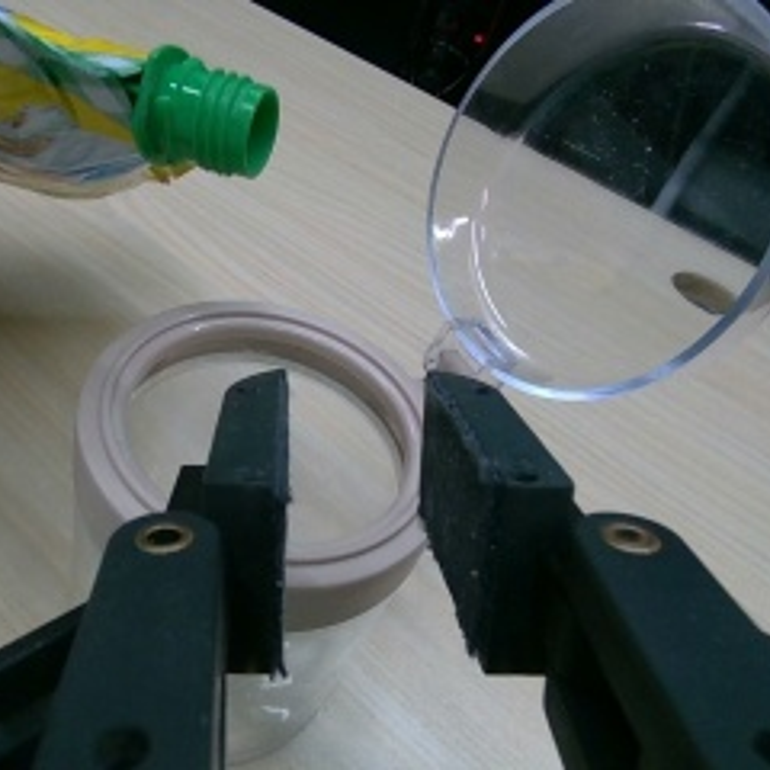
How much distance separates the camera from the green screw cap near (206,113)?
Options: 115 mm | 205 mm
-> 115 mm
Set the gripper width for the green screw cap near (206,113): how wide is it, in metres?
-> 0.015 m
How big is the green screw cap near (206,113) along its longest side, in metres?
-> 0.024 m
